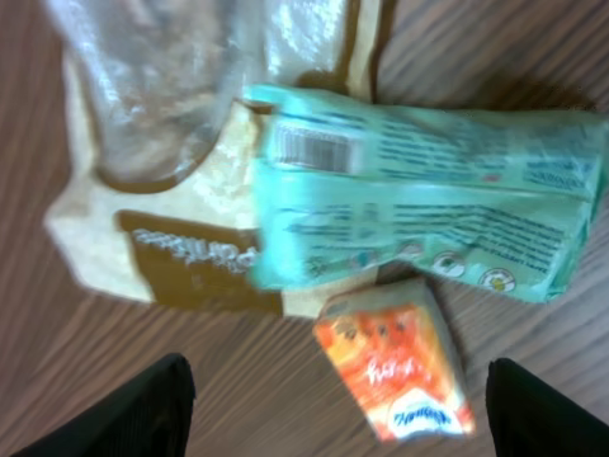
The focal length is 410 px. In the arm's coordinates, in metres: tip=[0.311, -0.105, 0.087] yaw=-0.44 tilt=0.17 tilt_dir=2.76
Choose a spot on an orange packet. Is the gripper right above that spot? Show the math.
Orange packet: pixel (379, 329)
Going straight down, the gripper lands at: (379, 251)
Offset right in the image ≈ 0.001 m
Offset up in the image ≈ -0.042 m
Image right, in the arm's axes = (cos(yaw), sin(yaw)) = (cos(-0.44), sin(-0.44)) = (0.905, -0.426)
Image up, in the arm's axes = (-sin(yaw), cos(yaw)) = (0.426, 0.905)
Move = offset right · image right + offset up · image up = 0.001 · (0.905, -0.426) + (-0.042) · (0.426, 0.905) = (-0.017, -0.038) m
New position = tip + move = (0.311, -0.105) + (-0.017, -0.038) = (0.294, -0.143) m
Length of the move = √((-0.017)² + (-0.038)²) = 0.042 m
Lined up (within 0.02 m)? 0.042 ≥ 0.02, so no
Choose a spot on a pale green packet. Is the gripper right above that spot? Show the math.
Pale green packet: pixel (458, 192)
Going straight down, the gripper lands at: (379, 251)
Offset right in the image ≈ 0.026 m
Offset up in the image ≈ 0.025 m
Image right, in the arm's axes = (cos(yaw), sin(yaw)) = (cos(-0.44), sin(-0.44)) = (0.905, -0.426)
Image up, in the arm's axes = (-sin(yaw), cos(yaw)) = (0.426, 0.905)
Move = offset right · image right + offset up · image up = 0.026 · (0.905, -0.426) + 0.025 · (0.426, 0.905) = (0.034, 0.012) m
New position = tip + move = (0.311, -0.105) + (0.034, 0.012) = (0.345, -0.093) m
Length of the move = √(0.034² + 0.012²) = 0.036 m
Lined up (within 0.02 m)? 0.036 ≥ 0.02, so no
